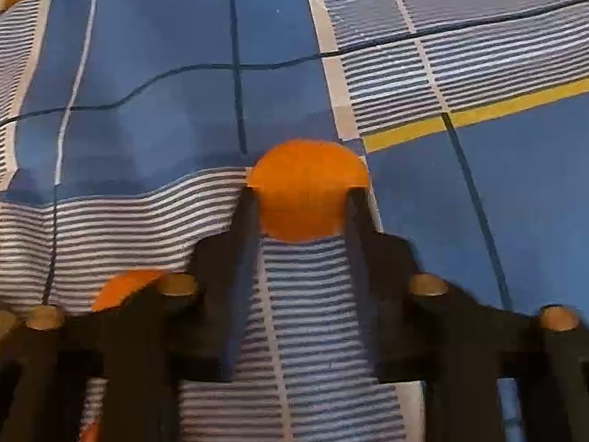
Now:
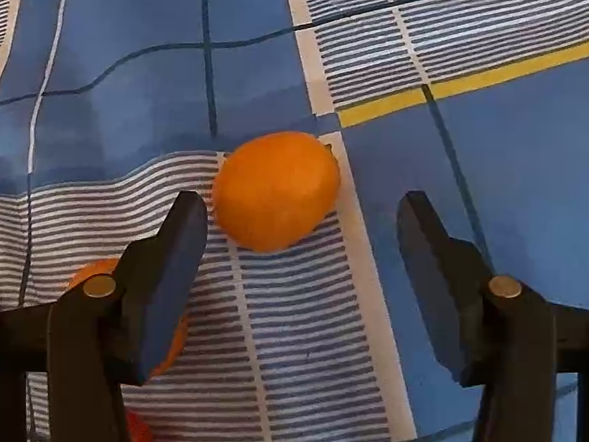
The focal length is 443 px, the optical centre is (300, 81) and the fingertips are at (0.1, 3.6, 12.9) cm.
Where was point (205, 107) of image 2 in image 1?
[235, 125]
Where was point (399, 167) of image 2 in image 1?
[419, 190]
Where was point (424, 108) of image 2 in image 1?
[444, 136]
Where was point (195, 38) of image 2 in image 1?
[225, 59]
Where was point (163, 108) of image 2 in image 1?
[194, 127]
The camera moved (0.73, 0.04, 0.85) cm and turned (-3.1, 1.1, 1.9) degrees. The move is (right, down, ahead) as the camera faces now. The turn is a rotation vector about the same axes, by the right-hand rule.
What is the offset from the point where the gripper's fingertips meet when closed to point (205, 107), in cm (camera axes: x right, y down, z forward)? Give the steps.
In image 1: (235, 125)
Lens distortion: small
Corrected for the turn = (235, 125) rotated by (3.1, -1.1, -1.9) degrees = (228, 103)
Disparity in x = 228 - 205 = 23 px
Pixels from centre = 228 - 300 = -72 px
Depth = (focal length * move right - pixels from centre * move ahead) / disparity = (443 * 0.73 - (-72) * 0.85) / 23 = (323.39 - (-61.2)) / 23 = 384.59 / 23 = 16.7 cm
Right of the camera = (x - centre x) * depth / focal length = (205 - 300) * 16.7 / 443 = -3.6 cm
Down from the camera = (y - centre y) * depth / focal length = (107 - 81) * 16.7 / 443 = 1.0 cm
Offset = (right, down, depth) - fingertips = (-3.6, 1.0, 16.7) - (0.1, 3.6, 12.9) = (-3.7, -2.6, 3.8) cm
Between the fingers? no
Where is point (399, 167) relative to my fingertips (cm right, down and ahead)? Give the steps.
In image 1: (419, 190)
Lens distortion: too large to triangulate
Depth by eye ≈ 13.9 cm
Right of the camera = (x - centre x) * depth / focal length = (399 - 300) * 13.9 / 443 = 3.1 cm
Down from the camera = (y - centre y) * depth / focal length = (167 - 81) * 13.9 / 443 = 2.7 cm
Offset = (right, down, depth) - fingertips = (3.1, 2.7, 13.9) - (0.1, 3.6, 12.9) = (3.0, -0.9, 1.0) cm
Between the fingers? maybe
